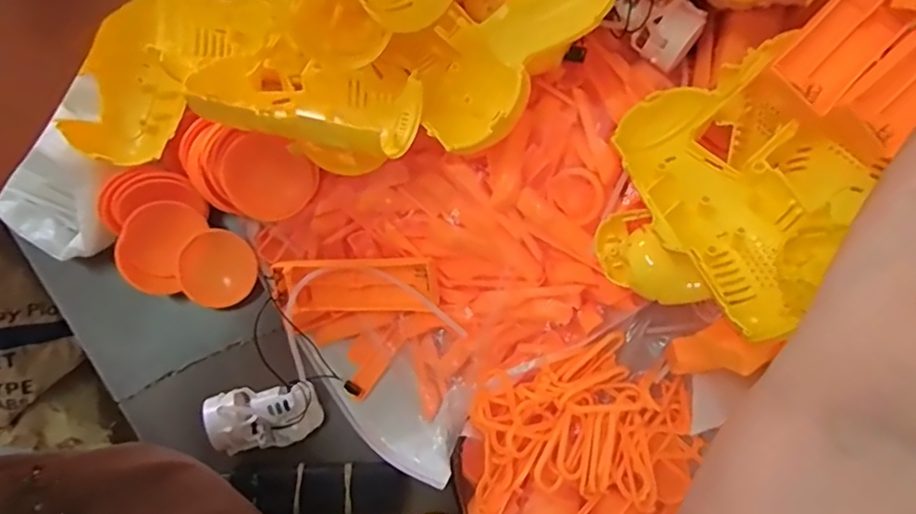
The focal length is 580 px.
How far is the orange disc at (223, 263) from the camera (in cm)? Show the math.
Edge pixels: (177, 268), (258, 268)
Physical size ≈ 5.8 cm
Size in the image = 258 - 177 = 81 px
Distance from the camera = focal length * physical size / size in the image = 580 * 5.8 / 81 = 41.5 cm
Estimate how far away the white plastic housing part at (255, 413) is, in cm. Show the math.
Edge pixels: (204, 426), (322, 407)
Physical size ≈ 8.0 cm
Size in the image = sqrt((322 - 204)^2 + (426 - 407)^2) = 120 px
Distance from the camera = focal length * physical size / size in the image = 580 * 8.0 / 120 = 38.7 cm
